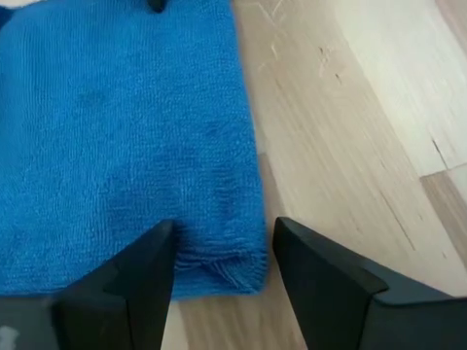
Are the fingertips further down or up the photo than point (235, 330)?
up
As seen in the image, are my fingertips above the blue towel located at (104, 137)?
no
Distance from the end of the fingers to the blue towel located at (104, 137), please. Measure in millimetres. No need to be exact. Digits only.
64
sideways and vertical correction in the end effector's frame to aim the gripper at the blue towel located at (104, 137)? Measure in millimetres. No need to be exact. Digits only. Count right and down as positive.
(-48, -26)
